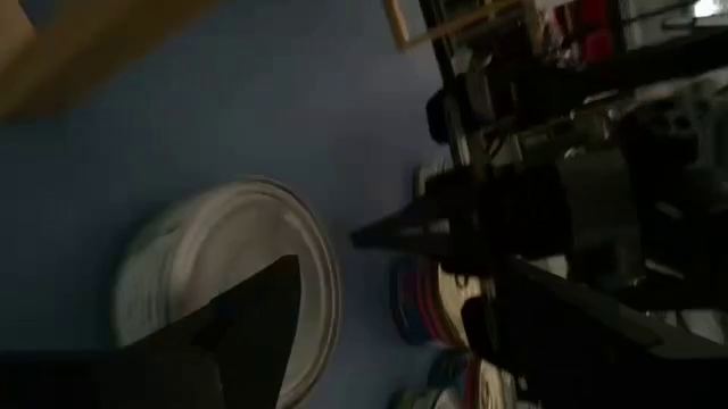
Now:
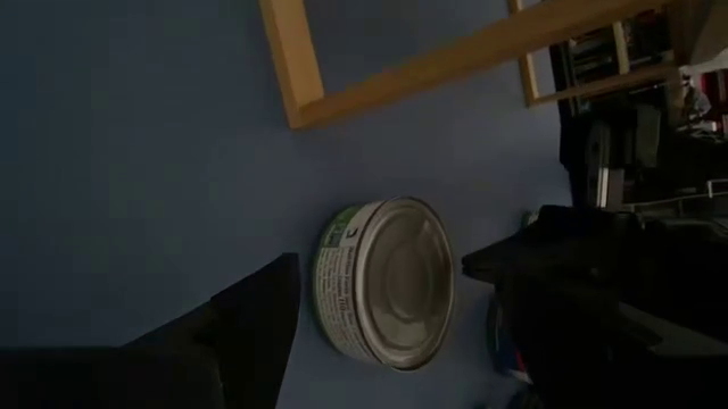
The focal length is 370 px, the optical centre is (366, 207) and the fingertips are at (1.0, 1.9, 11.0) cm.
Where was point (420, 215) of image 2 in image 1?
[274, 201]
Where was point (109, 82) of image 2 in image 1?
out of view
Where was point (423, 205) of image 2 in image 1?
[273, 185]
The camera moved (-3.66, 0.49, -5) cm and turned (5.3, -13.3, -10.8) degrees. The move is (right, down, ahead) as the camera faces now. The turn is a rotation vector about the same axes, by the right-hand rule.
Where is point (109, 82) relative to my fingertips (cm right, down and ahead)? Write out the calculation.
Match in image 1: out of view, so can't triangulate
Estimated depth ≈ 12.9 cm
Right of the camera = (x − centre x) × depth ÷ focal length = (109 − 366) × 12.9 ÷ 370 = -9.0 cm
Down from the camera = (y − centre y) × depth ÷ focal length = (82 − 207) × 12.9 ÷ 370 = -4.4 cm
From the fingertips = (right, down, depth) − fingertips = (-9.0, -4.4, 12.9) − (1.0, 1.9, 11.0) = (-10.0, -6.3, 1.9) cm
Between the fingers? no
